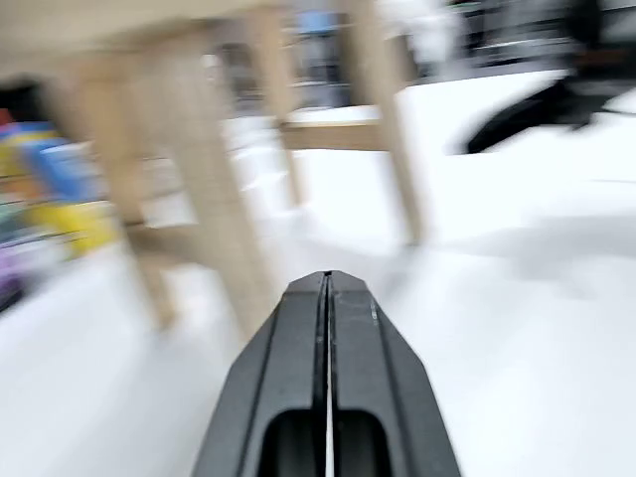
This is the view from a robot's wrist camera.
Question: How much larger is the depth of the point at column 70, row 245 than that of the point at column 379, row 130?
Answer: roughly 11 in

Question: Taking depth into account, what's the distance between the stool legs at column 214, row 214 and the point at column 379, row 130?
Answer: roughly 7 in

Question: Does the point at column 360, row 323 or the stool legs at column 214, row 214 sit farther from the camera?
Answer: the stool legs at column 214, row 214

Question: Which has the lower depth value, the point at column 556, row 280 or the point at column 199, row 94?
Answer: the point at column 199, row 94

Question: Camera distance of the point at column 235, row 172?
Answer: roughly 6 in

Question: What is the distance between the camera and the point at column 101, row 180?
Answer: roughly 9 in

